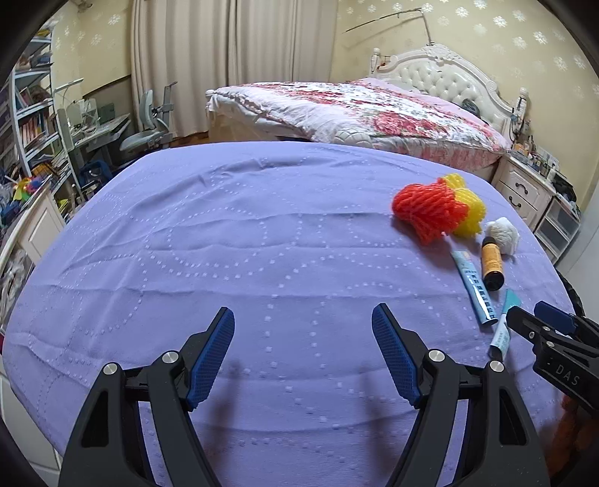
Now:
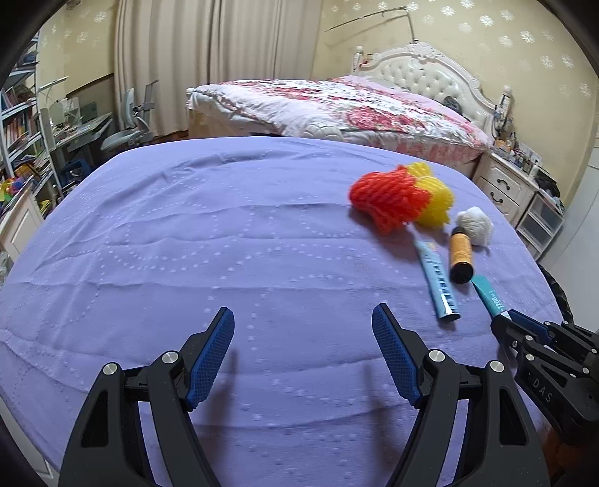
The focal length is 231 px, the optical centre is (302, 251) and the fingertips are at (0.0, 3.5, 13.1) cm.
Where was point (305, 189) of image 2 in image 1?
[347, 198]
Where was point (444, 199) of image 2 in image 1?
[478, 210]
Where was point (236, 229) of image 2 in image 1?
[287, 237]
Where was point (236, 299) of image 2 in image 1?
[295, 306]
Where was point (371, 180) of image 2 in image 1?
[414, 192]
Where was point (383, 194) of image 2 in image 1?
[426, 207]
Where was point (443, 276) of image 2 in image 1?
[481, 285]
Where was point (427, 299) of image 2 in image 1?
[466, 305]
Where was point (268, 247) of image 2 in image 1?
[321, 255]
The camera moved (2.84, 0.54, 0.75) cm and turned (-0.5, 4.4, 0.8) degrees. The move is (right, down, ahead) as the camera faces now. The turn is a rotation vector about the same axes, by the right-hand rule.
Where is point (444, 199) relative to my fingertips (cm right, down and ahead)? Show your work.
Match in image 1: (478, 210)
Lens distortion: too large to triangulate
Depth by eye ~ 19.7 cm
Right of the camera ~ 14.4 cm
Down from the camera ~ -5.3 cm
From the fingertips = (right, down, depth) - fingertips = (14.4, -5.3, 19.7) - (0.0, 3.5, 13.1) = (14.4, -8.8, 6.6) cm
Between the fingers? no
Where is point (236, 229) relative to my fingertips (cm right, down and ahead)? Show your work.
Match in image 1: (287, 237)
Lens distortion: too large to triangulate
Depth by eye ~ 19.5 cm
Right of the camera ~ -5.8 cm
Down from the camera ~ -1.9 cm
From the fingertips = (right, down, depth) - fingertips = (-5.8, -1.9, 19.5) - (0.0, 3.5, 13.1) = (-5.8, -5.4, 6.4) cm
Between the fingers? no
